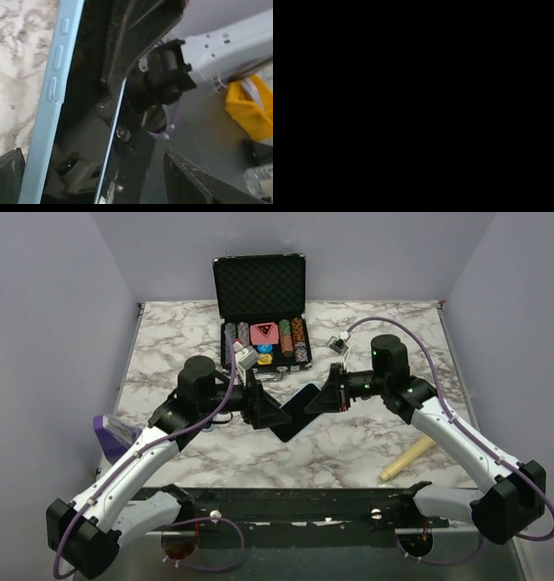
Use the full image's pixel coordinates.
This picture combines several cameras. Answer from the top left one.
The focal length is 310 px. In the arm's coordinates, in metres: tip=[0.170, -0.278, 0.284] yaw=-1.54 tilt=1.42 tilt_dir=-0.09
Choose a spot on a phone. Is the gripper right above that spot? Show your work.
Phone: at (63, 203)
Going straight down, the gripper lands at: (74, 168)
Gap right in the image ≈ 0.001 m
Gap up in the image ≈ -0.016 m
Image right, in the arm's axes = (cos(yaw), sin(yaw)) = (cos(-1.54), sin(-1.54)) = (0.031, -1.000)
Image up, in the arm's axes = (-sin(yaw), cos(yaw)) = (1.000, 0.031)
Move = gap right × image right + gap up × image up = 0.001 × (0.031, -1.000) + (-0.016) × (1.000, 0.031) = (-0.016, -0.001) m
Target = tip + move = (0.170, -0.278) + (-0.016, -0.001) = (0.154, -0.279) m
Length of the move = √((-0.016)² + (-0.001)²) = 0.016 m
Lined up (within 0.02 m)? 0.016 < 0.02, so yes
